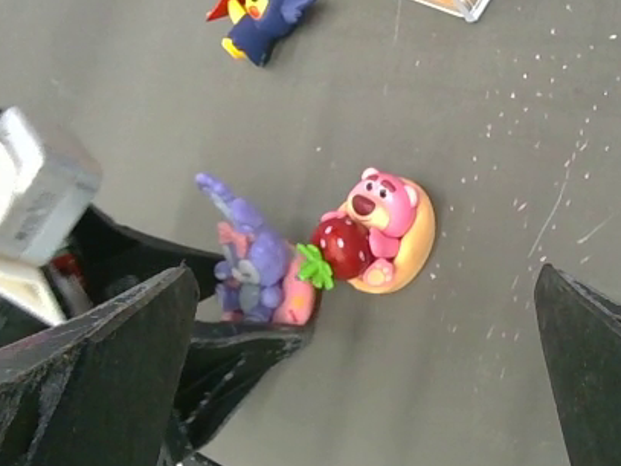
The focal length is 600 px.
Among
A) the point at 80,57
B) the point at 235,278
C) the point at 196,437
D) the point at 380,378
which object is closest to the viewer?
the point at 196,437

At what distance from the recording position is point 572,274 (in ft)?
0.865

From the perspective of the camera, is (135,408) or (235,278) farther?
(235,278)

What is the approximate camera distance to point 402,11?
0.353m

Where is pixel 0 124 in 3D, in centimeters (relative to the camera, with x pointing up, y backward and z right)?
(3.7, -21.1, -10.3)

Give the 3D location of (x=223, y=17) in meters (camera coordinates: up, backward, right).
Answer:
(0.160, -0.446, -0.064)

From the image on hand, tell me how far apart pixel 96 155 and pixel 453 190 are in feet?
1.024

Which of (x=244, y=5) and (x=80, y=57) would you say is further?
(x=80, y=57)

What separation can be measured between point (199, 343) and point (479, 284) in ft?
0.439

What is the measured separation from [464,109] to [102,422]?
258 mm

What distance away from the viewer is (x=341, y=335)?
0.328 metres

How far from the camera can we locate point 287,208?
370mm

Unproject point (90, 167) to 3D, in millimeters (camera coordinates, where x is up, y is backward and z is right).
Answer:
(23, -215, -75)

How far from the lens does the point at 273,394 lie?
1.133 ft

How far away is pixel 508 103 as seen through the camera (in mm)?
300

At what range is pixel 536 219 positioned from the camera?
279 millimetres

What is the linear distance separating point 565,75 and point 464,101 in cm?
5.4

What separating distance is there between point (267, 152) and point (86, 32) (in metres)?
0.268

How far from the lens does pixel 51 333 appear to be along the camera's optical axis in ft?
0.357

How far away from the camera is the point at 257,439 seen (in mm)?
345

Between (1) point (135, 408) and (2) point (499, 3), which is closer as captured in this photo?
(1) point (135, 408)

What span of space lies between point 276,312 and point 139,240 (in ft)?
0.257

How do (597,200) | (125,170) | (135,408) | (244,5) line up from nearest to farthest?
(135,408), (597,200), (244,5), (125,170)
